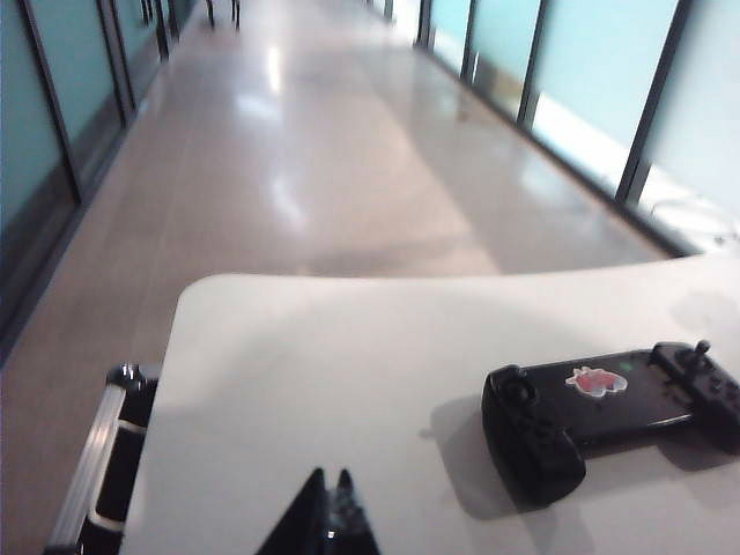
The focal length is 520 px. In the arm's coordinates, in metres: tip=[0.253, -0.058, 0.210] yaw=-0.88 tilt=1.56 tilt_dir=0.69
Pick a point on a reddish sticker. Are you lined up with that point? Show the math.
Reddish sticker: pixel (594, 382)
Where the gripper would land if it went straight down: below the image
Offset right in the image ~ 0.190 m
Offset up in the image ~ 0.284 m
Image right, in the arm's axes = (cos(yaw), sin(yaw)) = (cos(-0.88), sin(-0.88)) = (0.637, -0.771)
Image up, in the arm's axes = (-sin(yaw), cos(yaw)) = (0.771, 0.637)
Move = offset right * image right + offset up * image up = 0.190 * (0.637, -0.771) + 0.284 * (0.771, 0.637) = (0.340, 0.034) m
Goal = tip + move = (0.253, -0.058) + (0.340, 0.034) = (0.593, -0.024) m
Distance to move = sqrt(0.340**2 + 0.034**2) = 0.342 m
Lined up (within 0.02 m)? 0.342 >= 0.02, so no
